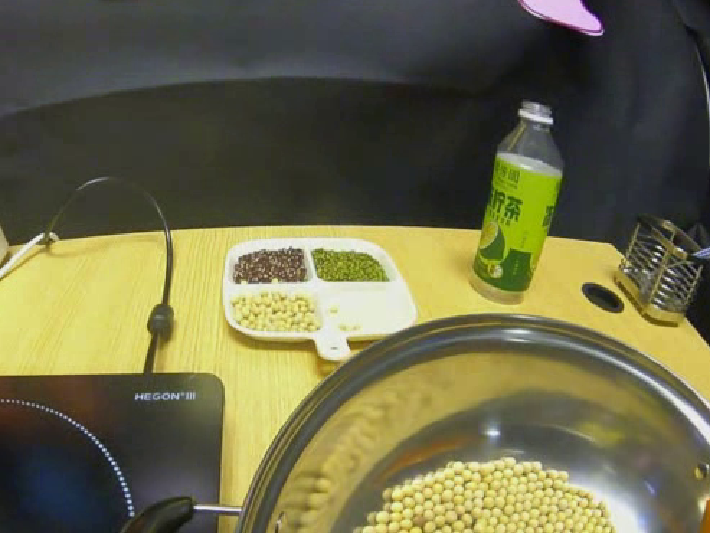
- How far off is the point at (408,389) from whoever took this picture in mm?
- 205 mm
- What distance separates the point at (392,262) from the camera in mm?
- 425 mm
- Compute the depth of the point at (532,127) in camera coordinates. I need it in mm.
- 361 mm
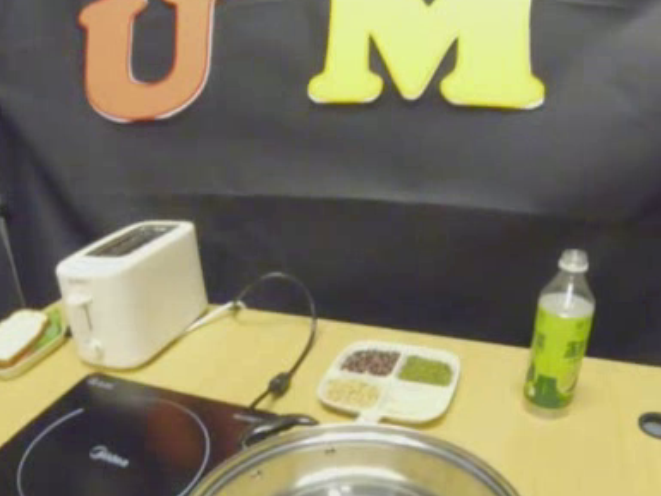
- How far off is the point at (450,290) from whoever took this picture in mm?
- 878 mm
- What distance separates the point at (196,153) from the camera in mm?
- 938 mm
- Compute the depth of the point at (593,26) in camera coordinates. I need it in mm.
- 707 mm
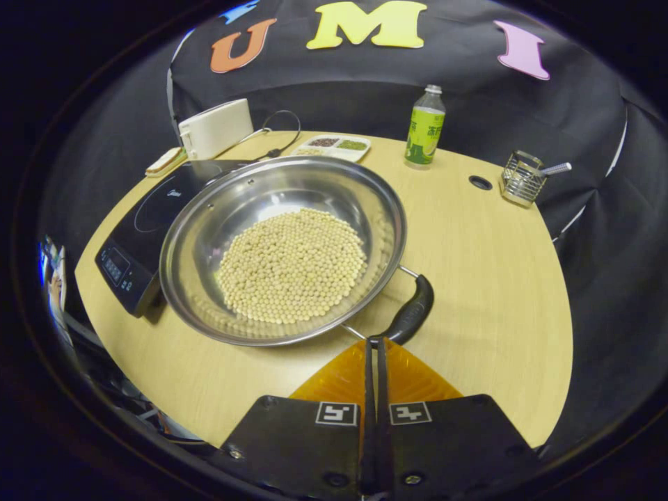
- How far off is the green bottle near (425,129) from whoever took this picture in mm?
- 342 mm
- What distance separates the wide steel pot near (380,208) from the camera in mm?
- 262 mm
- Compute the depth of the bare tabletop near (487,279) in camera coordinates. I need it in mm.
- 244 mm
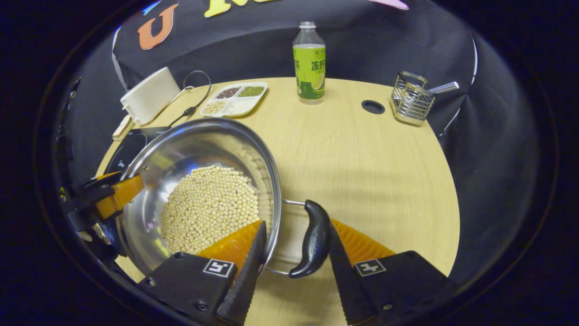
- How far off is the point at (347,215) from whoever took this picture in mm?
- 195 mm
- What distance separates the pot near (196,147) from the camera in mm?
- 237 mm
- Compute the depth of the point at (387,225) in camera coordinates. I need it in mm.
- 176 mm
